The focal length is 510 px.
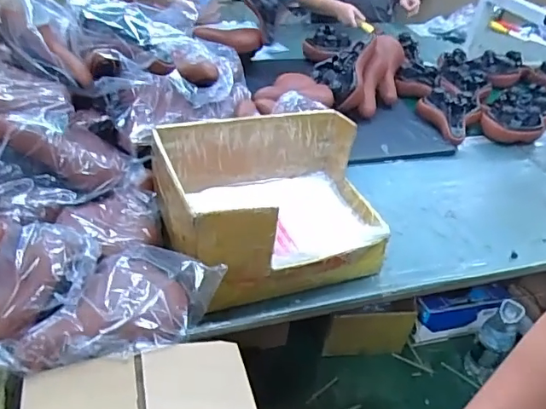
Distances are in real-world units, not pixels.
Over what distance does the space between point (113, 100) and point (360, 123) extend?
725 mm

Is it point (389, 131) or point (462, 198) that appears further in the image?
point (389, 131)

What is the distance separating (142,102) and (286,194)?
0.381 m

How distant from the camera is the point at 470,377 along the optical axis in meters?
1.678

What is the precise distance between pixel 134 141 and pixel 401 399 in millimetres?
1136

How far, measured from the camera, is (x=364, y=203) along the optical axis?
1096 millimetres

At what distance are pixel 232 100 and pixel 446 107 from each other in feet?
2.209

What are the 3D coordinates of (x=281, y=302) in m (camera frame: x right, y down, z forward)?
(0.015, 0.181, 0.953)

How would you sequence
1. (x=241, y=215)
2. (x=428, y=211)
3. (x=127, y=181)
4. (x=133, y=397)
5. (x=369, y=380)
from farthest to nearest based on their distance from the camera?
(x=369, y=380)
(x=428, y=211)
(x=127, y=181)
(x=241, y=215)
(x=133, y=397)

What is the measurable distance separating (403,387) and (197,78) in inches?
44.76

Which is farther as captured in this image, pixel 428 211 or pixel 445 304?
pixel 445 304

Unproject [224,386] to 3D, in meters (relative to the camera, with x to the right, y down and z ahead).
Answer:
(-0.068, 0.258, 0.727)

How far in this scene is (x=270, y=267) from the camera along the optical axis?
0.886 m

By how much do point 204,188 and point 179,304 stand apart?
38.3 cm

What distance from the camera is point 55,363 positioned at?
71.2cm

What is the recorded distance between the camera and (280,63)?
188.9 cm

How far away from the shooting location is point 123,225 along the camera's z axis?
0.925m

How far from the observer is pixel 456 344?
68.60 inches

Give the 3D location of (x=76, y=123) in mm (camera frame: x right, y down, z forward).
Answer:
(-435, -178, 1128)

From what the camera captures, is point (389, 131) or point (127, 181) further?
point (389, 131)

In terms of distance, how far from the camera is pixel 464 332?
69.37 inches

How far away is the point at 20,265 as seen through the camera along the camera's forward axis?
0.745m

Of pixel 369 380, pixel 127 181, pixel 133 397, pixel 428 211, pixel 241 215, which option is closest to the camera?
pixel 133 397
